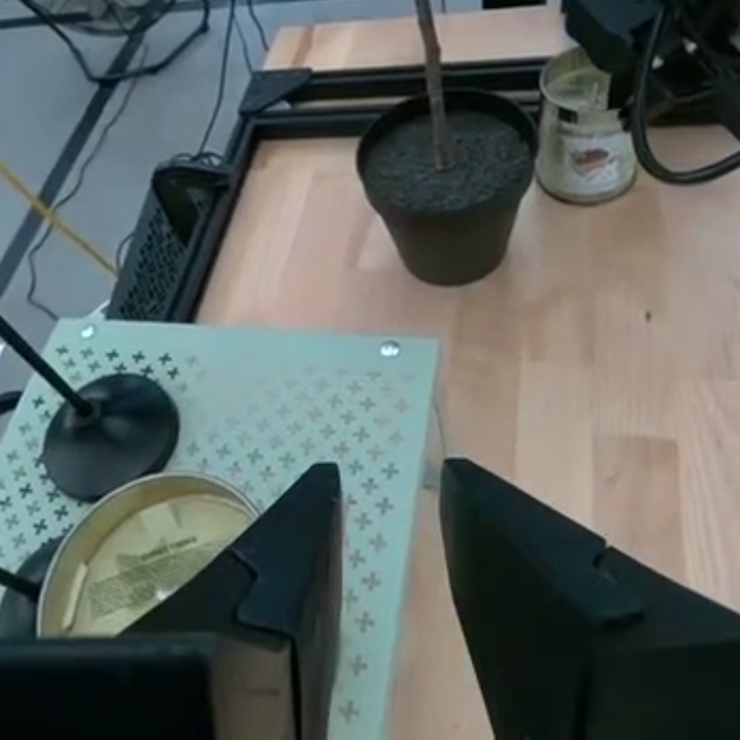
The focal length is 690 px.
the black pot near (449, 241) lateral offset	0.074 m to the right
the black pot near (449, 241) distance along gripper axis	0.359 m
